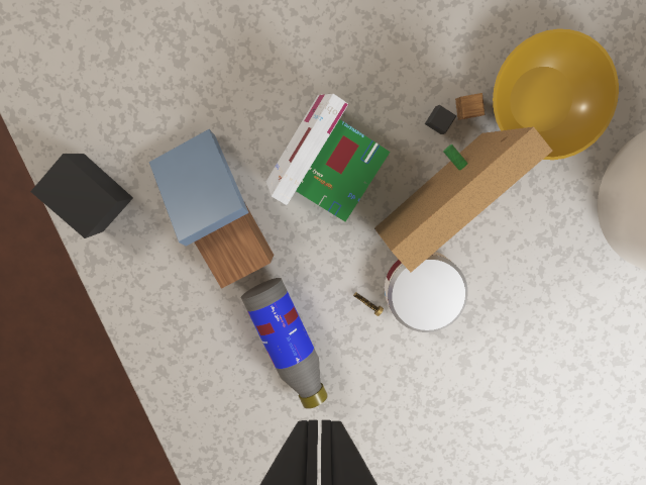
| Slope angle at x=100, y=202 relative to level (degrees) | 0 |
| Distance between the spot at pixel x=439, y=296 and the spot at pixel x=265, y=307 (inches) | 7 |
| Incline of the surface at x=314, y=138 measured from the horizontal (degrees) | 10 |
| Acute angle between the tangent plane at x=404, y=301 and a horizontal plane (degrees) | 0 |
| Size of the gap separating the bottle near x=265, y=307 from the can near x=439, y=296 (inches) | 4 |
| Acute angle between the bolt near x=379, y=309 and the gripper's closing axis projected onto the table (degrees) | 36 |
